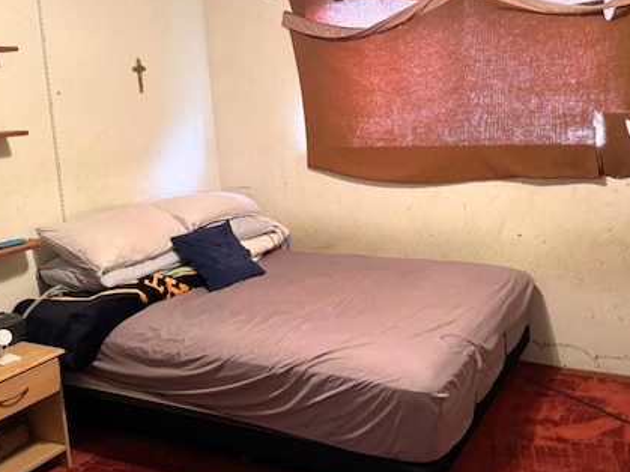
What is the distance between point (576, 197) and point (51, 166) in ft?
8.63

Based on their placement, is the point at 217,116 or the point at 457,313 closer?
the point at 457,313

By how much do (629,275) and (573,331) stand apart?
42 centimetres

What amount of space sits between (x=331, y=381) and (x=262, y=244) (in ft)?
5.05

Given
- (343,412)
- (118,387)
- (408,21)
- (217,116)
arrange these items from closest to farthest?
1. (343,412)
2. (118,387)
3. (408,21)
4. (217,116)

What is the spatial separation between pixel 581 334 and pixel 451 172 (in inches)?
43.1

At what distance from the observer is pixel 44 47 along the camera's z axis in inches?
131

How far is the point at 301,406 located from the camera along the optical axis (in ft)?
8.15

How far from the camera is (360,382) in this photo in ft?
7.75

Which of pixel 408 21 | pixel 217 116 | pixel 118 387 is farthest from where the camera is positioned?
pixel 217 116

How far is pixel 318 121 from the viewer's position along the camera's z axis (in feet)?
13.1

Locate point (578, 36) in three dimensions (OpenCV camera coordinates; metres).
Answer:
(1.29, -0.97, 3.16)

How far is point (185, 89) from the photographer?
165 inches

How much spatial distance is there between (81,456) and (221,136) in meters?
2.15

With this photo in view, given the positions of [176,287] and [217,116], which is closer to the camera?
[176,287]

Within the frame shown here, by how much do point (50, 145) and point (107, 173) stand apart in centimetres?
38

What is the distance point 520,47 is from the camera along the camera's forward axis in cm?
331

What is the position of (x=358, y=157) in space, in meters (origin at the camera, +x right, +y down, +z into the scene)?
(0.26, -0.46, 3.90)

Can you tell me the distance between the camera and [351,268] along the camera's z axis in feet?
11.9

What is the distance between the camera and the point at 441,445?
229cm

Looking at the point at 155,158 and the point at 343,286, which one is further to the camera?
the point at 155,158

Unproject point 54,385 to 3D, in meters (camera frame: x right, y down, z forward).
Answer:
(-1.04, 0.60, 2.84)

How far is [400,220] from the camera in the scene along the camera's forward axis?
3.89 metres
